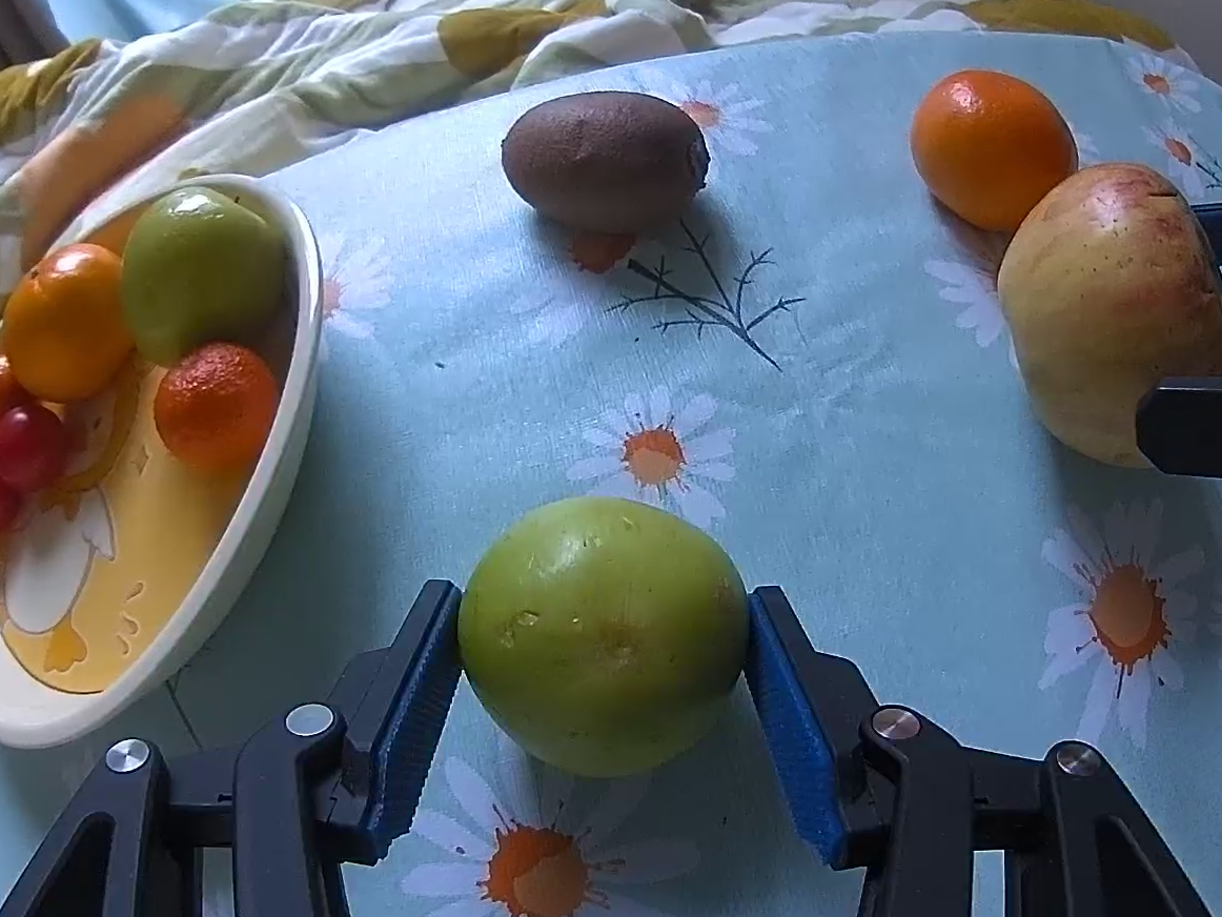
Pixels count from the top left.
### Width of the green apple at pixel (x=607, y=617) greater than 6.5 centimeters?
no

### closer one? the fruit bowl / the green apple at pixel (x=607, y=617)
Pretty sure it's the green apple.

